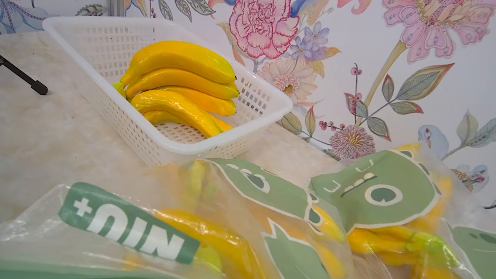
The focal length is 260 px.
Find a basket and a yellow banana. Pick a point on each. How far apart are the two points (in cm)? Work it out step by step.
Basket: at (101, 42), depth ≈ 46.2 cm
Yellow banana: at (170, 53), depth ≈ 41.9 cm
Gap in the image plane ≈ 13.8 cm
Depth gap = 46.2 - 41.9 = 4.3 cm
Straight-line distance = sqrt(gap in the image plane^2 + depth gap^2) = sqrt(13.8^2 + 4.3^2) = 14.5 cm
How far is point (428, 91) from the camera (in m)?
0.451
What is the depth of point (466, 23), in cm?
39.1
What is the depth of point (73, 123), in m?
0.414
